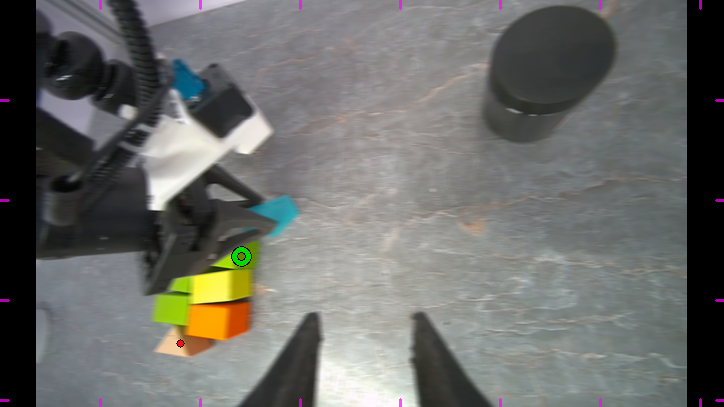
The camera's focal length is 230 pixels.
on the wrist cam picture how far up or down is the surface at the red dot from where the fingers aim Down 0.158 m.
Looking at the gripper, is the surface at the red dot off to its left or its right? Left.
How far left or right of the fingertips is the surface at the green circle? Left 0.138 m.
